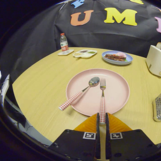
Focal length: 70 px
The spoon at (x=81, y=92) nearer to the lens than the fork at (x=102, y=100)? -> No.
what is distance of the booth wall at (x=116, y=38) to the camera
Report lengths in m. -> It's about 0.531 m away.
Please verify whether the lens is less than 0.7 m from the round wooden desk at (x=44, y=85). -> Yes.
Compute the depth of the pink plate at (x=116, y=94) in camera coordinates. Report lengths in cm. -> Approximately 20.0 cm.
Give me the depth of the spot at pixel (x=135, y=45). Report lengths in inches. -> The depth is 18.4 in.
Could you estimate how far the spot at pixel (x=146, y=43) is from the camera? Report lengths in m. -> It's 0.380 m away.
